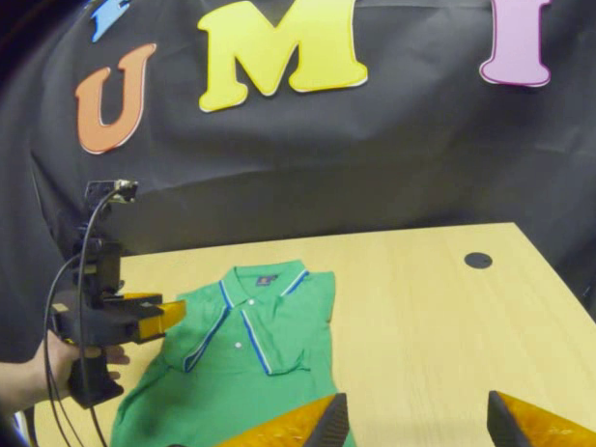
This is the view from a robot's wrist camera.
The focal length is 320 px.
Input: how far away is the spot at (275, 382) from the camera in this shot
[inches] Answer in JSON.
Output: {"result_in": 14.1}
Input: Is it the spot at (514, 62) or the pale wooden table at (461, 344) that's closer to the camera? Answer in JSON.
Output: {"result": "pale wooden table at (461, 344)"}
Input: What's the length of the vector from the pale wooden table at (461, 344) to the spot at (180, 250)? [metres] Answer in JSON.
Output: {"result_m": 0.723}
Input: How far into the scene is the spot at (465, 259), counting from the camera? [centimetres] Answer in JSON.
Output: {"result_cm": 51.6}
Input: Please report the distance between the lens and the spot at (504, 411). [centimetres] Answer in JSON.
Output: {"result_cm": 8.4}
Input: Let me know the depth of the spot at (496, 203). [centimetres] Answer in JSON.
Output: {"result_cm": 59.0}
